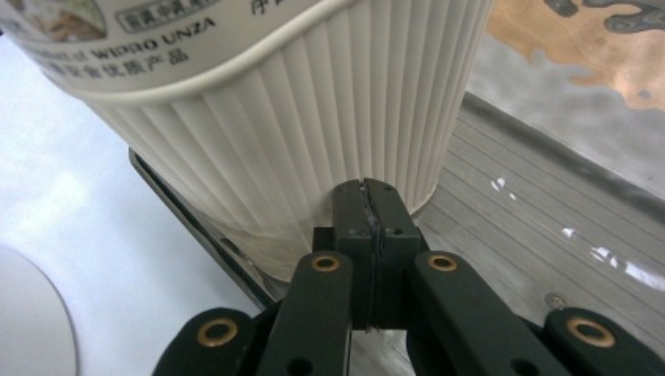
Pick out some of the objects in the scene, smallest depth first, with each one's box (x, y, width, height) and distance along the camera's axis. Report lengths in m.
- white round plate: [0, 248, 77, 128], 0.152 m
- gray ribbed tray: [132, 94, 533, 280], 0.153 m

